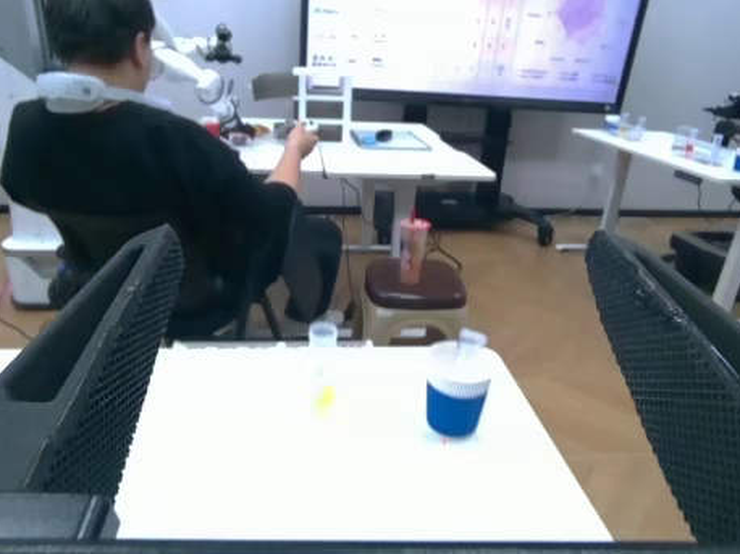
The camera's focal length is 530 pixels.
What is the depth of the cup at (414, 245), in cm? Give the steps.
Real size ≈ 18.8 cm
Opposite edges: (414, 218), (414, 283)
Size in pixels = 283 - 218 = 65 px
Distance from the camera = focal length · real size / size in pixels = 530 · 18.8 / 65 = 153.3 cm
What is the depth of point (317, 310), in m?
1.952
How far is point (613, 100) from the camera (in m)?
3.059
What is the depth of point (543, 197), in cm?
367.2
